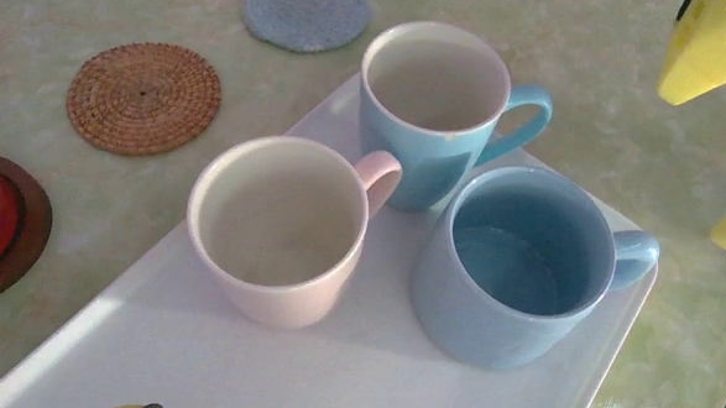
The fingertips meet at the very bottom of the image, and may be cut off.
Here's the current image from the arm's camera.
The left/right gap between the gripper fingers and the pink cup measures 0.077 m left.
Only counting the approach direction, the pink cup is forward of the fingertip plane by 0.196 m.
